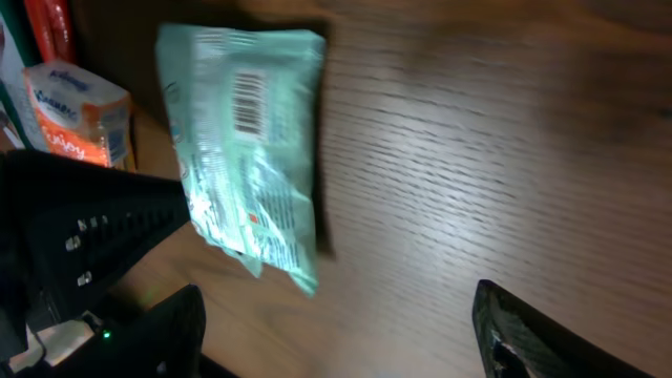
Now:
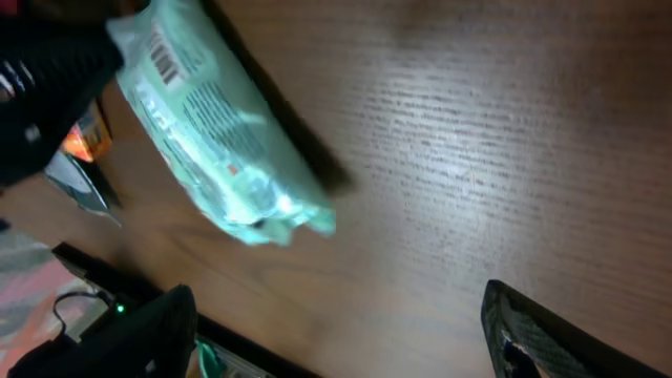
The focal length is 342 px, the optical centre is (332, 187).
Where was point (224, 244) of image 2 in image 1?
[235, 281]
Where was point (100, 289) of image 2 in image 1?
[87, 313]
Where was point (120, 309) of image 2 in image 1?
[106, 335]
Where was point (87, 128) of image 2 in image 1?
[116, 159]
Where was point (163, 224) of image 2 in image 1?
[172, 254]
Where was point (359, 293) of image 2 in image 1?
[373, 344]
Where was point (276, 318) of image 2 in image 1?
[277, 360]
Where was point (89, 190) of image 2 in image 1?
hidden
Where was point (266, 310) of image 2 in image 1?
[267, 350]
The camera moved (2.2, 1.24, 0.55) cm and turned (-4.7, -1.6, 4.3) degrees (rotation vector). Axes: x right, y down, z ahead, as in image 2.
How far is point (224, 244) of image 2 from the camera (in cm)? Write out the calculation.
Same point in image 1: (235, 281)
Lens distortion: small
Corrected for the turn = (235, 281) rotated by (4.7, 1.6, -4.3) degrees = (253, 257)
Parallax in x = 253 − 224 = 29 px
Pixels from centre = 253 − 332 = -79 px
Depth = (focal length × move right − pixels from centre × move ahead) / parallax = (342 × 2.2 − (-79) × 0.55) / 29 = (752.4 − (-43.45)) / 29 = 795.85 / 29 = 27.4 cm
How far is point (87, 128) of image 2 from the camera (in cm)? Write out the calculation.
Same point in image 1: (116, 159)
Lens distortion: small
Corrected for the turn = (116, 159) rotated by (4.7, 1.6, -4.3) degrees = (125, 147)
Parallax in x = 125 − 87 = 38 px
Pixels from centre = 125 − 332 = -207 px
Depth = (focal length × move right − pixels from centre × move ahead) / parallax = (342 × 2.2 − (-207) × 0.55) / 38 = (752.4 − (-113.85)) / 38 = 866.25 / 38 = 22.8 cm
